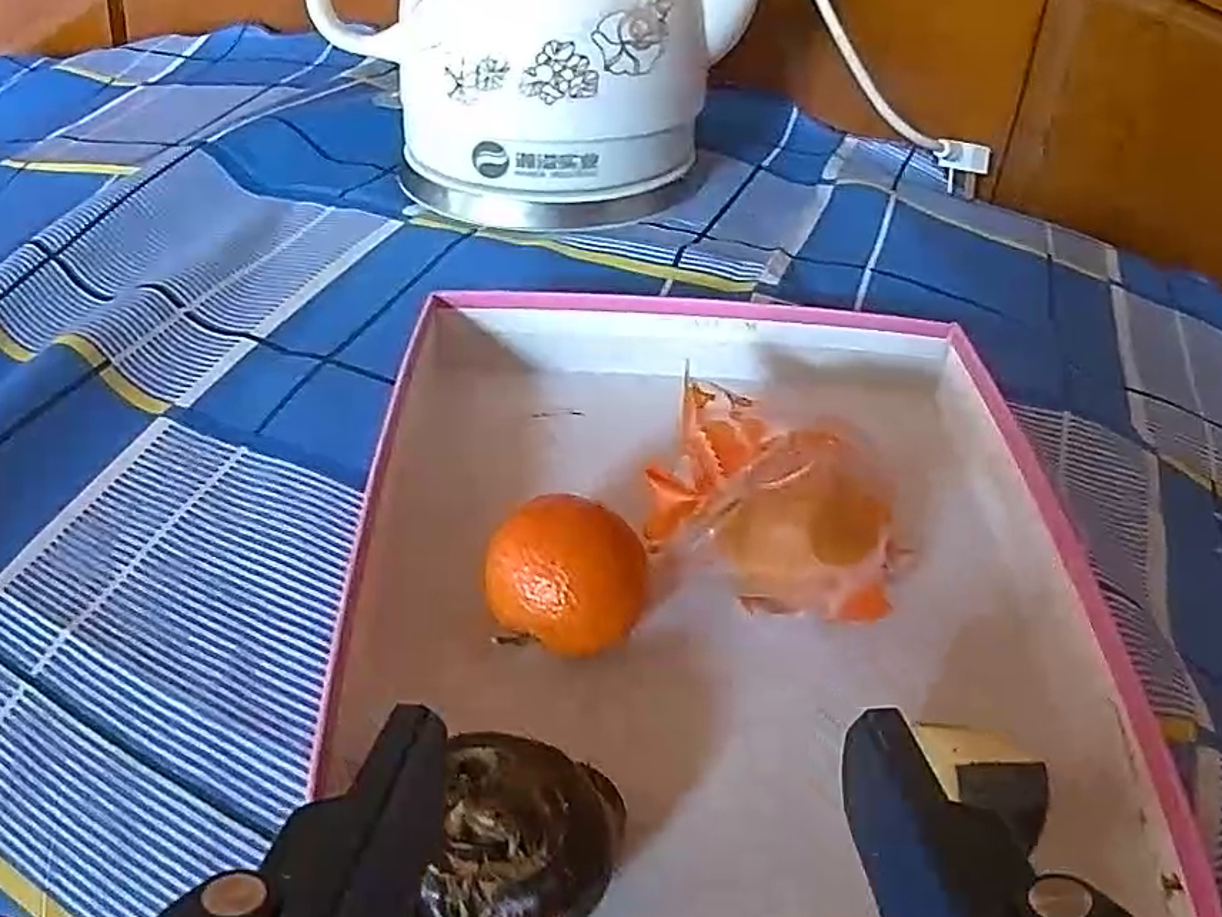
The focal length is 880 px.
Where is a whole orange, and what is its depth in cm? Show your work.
Pixel: (566, 564)
Edges: (490, 539), (642, 607)
Span in the image = √((642 − 490)² + (607 − 539)²) = 167 px
Real span ≈ 3.8 cm
Depth = focal length × real span ÷ span in the image = 880 × 3.8 ÷ 167 = 20.0 cm
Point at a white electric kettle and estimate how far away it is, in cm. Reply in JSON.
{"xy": [558, 29], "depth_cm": 32.5}
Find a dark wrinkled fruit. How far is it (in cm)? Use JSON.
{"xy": [534, 822], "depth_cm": 15.8}
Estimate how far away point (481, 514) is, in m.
0.248
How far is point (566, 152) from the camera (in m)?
0.363
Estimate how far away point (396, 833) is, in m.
0.092
